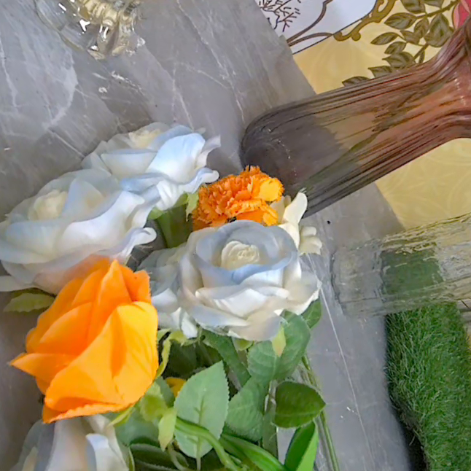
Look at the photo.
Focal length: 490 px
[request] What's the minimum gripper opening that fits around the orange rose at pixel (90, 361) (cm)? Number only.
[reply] 5.5
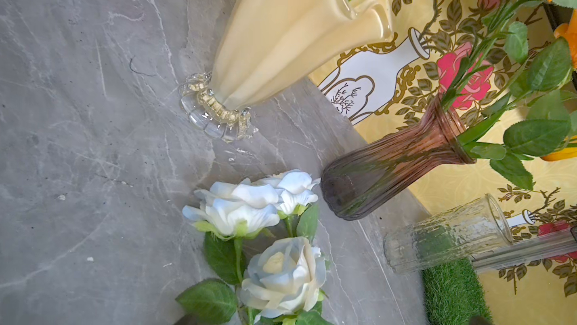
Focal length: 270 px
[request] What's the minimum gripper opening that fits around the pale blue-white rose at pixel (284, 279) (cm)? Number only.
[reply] 7.6
